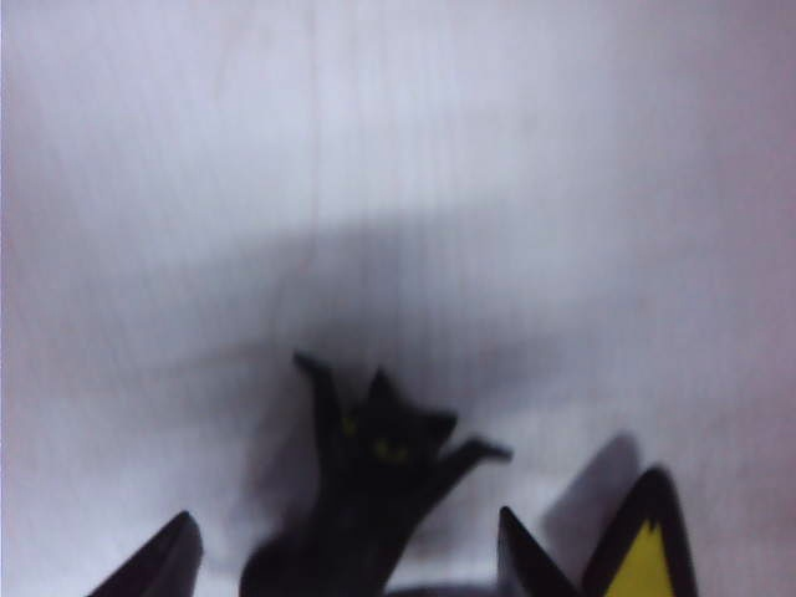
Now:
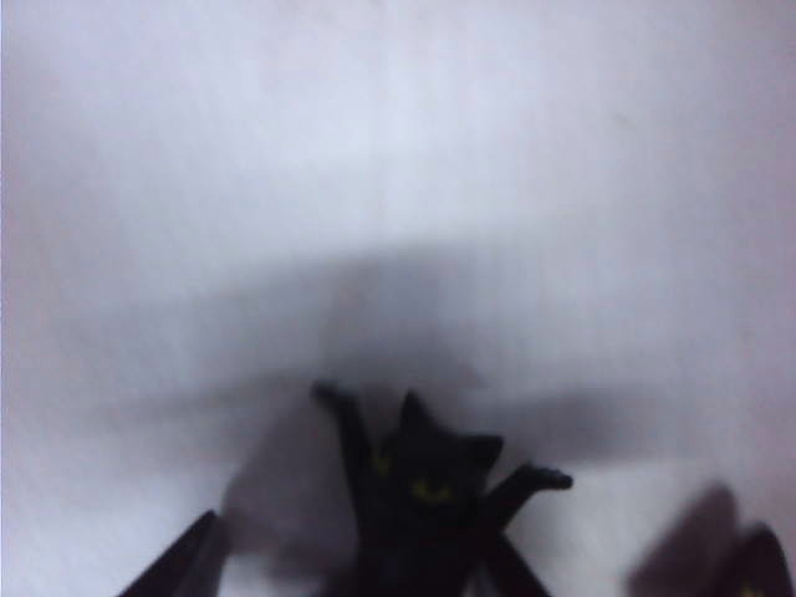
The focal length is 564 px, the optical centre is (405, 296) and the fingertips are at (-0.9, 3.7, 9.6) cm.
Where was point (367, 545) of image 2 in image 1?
[328, 498]
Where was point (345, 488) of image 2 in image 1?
[314, 449]
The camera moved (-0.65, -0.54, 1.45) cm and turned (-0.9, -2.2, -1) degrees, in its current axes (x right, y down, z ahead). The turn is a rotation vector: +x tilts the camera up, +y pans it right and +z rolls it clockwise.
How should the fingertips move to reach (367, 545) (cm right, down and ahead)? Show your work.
Match in image 1: (328, 498)
Lens distortion: small
With the camera's turn undone = (328, 498) rotated by (0.9, 2.2, 1) degrees = (347, 486)
Shift in y = 486 − 545 = -59 px
Pixels from centre = 486 − 296 = 190 px
Depth = (focal length × move down − pixels from centre × move ahead) / shift = (564 × (-0.54) − 190 × 1.45) / (-59) = (-304.56 − 275.5) / (-59) = -580.06 / (-59) = 9.8 cm
Right of the camera = (x − centre x) × depth / focal length = (367 − 405) × 9.8 / 564 = -0.7 cm
Down from the camera = (y − centre y) × depth / focal length = (545 − 296) × 9.8 / 564 = 4.3 cm
Offset = (right, down, depth) − fingertips = (-0.7, 4.3, 9.8) − (-0.9, 3.7, 9.6) = (0.2, 0.6, 0.2) cm
Would closing now pinch that exact spot? yes
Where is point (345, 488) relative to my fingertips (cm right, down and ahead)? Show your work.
Match in image 1: (314, 449)
Lens distortion: small
With the camera's turn undone = (314, 449) rotated by (0.9, 2.2, 1) degrees = (334, 437)
Shift in y = 437 − 488 = -51 px
Pixels from centre = 437 − 296 = 141 px
Depth = (focal length × move down − pixels from centre × move ahead) / shift = (564 × (-0.54) − 141 × 1.45) / (-51) = (-304.56 − 204.45) / (-51) = -509.01 / (-51) = 10.0 cm
Right of the camera = (x − centre x) × depth / focal length = (345 − 405) × 10.0 / 564 = -1.1 cm
Down from the camera = (y − centre y) × depth / focal length = (488 − 296) × 10.0 / 564 = 3.4 cm
Offset = (right, down, depth) − fingertips = (-1.1, 3.4, 10.0) − (-0.9, 3.7, 9.6) = (-0.2, -0.3, 0.4) cm
Would closing now pinch that exact spot? maybe
